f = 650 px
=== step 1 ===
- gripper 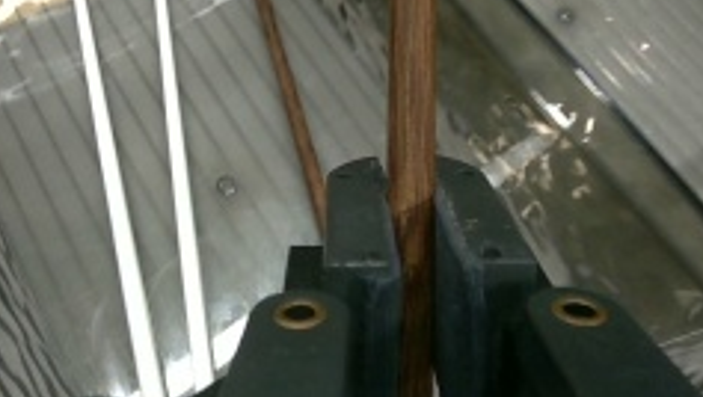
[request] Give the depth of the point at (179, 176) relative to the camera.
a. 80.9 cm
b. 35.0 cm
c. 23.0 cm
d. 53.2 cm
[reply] c
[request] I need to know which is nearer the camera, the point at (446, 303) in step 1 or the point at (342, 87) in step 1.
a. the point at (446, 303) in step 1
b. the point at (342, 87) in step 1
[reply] a
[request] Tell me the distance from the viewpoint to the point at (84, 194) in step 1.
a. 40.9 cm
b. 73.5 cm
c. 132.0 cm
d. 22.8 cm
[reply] d
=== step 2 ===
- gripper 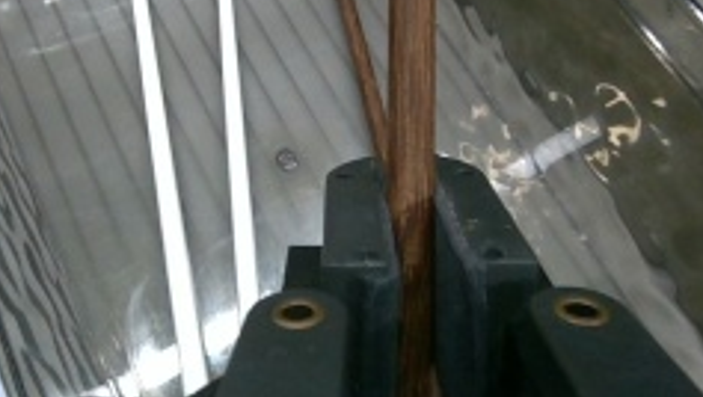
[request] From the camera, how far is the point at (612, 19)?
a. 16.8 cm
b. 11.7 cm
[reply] a
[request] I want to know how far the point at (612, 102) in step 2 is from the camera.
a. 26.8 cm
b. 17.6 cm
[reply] b
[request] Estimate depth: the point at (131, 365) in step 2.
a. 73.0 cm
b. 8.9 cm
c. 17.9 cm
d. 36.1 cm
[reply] c
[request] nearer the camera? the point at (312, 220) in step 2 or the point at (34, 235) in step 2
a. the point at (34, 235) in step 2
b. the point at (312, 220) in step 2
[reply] a
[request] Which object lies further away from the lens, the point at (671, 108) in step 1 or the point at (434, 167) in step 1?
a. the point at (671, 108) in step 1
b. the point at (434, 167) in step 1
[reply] a
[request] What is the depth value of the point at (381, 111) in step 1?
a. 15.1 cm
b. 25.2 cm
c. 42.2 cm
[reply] b
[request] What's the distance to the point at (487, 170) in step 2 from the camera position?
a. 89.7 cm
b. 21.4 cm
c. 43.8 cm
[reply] b
